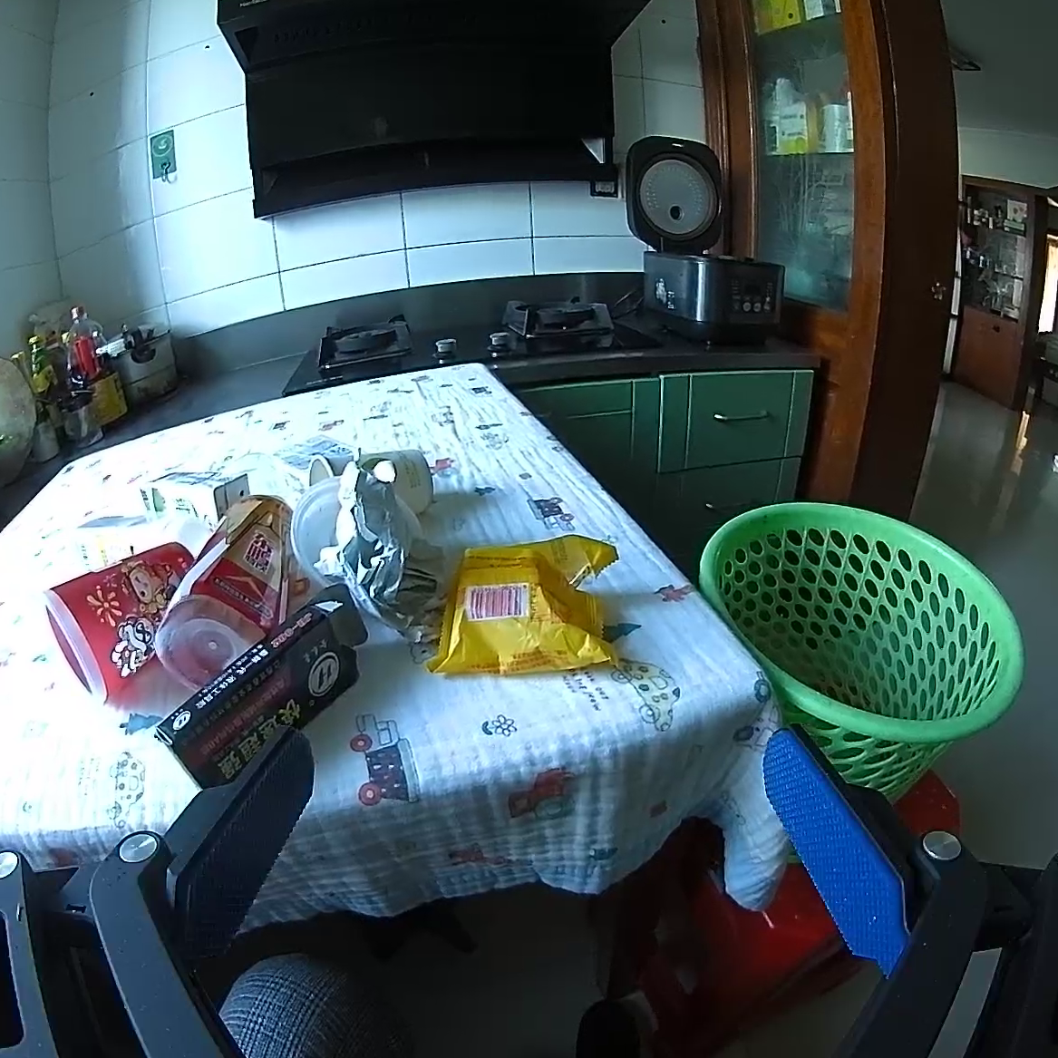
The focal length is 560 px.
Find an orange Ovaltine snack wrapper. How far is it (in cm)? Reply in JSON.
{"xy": [517, 613], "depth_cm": 28.7}
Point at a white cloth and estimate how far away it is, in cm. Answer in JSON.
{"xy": [558, 781], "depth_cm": 25.8}
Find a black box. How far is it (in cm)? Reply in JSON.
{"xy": [286, 678], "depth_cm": 25.8}
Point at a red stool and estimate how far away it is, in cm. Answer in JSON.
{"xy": [713, 965], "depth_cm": 47.6}
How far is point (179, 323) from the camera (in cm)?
114.0
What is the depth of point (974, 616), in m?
0.36
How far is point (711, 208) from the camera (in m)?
1.13
